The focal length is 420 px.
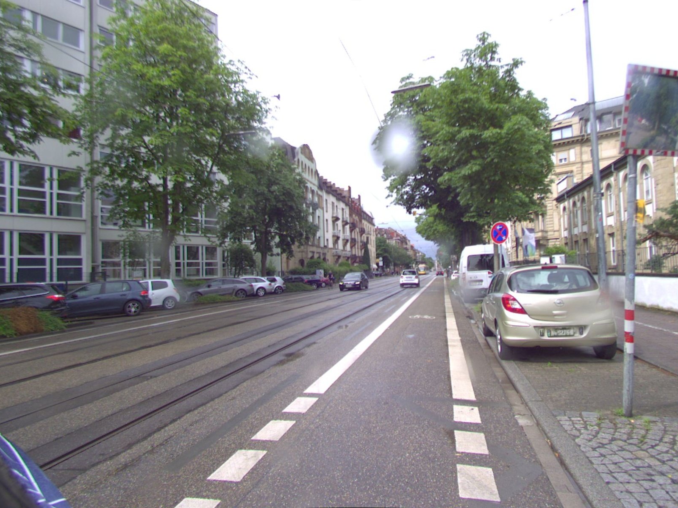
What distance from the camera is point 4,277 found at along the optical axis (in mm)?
19096

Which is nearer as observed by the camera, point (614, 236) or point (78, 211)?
point (78, 211)

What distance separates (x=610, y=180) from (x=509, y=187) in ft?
64.7

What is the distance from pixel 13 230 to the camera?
927 inches

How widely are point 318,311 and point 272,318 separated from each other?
7.91 ft

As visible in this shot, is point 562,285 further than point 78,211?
No

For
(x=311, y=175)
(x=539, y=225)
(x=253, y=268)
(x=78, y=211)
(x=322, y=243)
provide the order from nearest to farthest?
(x=78, y=211)
(x=253, y=268)
(x=539, y=225)
(x=311, y=175)
(x=322, y=243)

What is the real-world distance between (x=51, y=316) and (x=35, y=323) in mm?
660

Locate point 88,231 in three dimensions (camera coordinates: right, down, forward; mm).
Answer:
(-15050, -1313, 26268)

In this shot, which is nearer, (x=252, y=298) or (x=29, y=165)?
(x=29, y=165)

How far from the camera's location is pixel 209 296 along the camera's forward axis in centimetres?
2442

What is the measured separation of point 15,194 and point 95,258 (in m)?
7.19

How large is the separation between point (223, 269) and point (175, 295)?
24.2 metres

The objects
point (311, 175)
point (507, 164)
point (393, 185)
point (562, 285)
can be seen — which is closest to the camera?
point (562, 285)

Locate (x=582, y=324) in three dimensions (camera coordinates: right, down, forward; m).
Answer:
(3.45, 0.96, 5.82)

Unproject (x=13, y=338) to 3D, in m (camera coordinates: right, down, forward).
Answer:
(-8.81, 2.25, 11.94)

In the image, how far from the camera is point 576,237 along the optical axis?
36889 mm

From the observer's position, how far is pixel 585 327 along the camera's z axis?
5.82m

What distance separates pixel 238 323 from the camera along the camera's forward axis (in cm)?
1259

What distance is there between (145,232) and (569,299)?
32.4 meters

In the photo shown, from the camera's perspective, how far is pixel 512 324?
6.17 m

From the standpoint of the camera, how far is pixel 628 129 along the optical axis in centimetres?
339

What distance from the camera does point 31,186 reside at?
92.1ft
